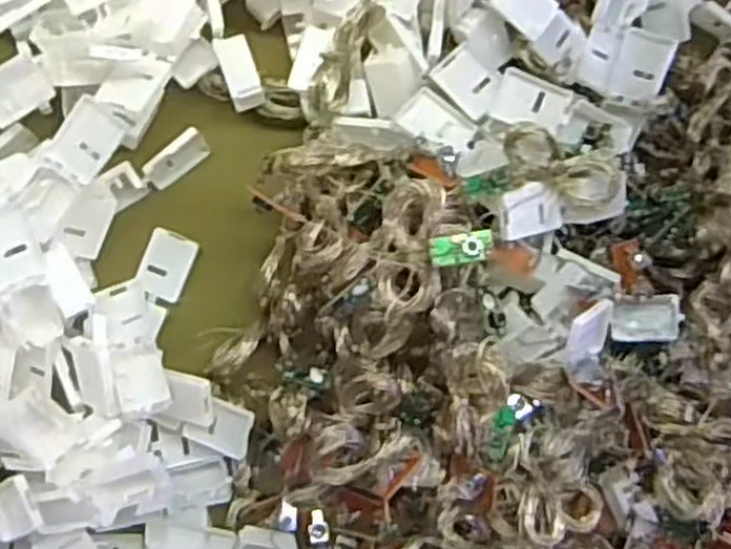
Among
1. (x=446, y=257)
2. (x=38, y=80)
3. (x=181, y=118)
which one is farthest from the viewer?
(x=181, y=118)

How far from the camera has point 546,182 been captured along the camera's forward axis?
0.970 feet

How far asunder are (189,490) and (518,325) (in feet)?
0.482

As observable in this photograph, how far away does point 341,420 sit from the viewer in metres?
0.313

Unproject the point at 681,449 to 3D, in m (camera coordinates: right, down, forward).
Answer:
(0.127, 0.070, 0.321)

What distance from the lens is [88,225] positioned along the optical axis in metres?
0.314

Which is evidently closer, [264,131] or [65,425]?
[65,425]

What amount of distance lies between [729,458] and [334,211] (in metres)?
0.182

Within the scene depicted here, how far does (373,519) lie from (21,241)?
0.175m

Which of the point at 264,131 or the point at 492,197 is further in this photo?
the point at 264,131

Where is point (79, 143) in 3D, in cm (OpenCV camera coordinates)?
(-10.2, -4.7, 29.2)

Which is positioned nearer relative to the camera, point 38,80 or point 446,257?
point 446,257

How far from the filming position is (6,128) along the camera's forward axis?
12.26 inches

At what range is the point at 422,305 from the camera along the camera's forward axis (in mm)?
289

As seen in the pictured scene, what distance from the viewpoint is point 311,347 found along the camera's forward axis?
1.072 ft

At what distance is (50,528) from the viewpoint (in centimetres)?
29.8

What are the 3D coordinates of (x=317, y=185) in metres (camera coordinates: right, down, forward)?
(-0.018, -0.034, 0.308)

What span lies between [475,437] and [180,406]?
11.1 centimetres

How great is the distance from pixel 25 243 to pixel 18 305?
0.027 metres

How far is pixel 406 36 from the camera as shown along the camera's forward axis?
1.069 feet

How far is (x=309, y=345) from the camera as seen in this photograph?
1.071 feet

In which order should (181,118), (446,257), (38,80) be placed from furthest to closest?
(181,118), (38,80), (446,257)

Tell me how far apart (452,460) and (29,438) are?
0.519 ft
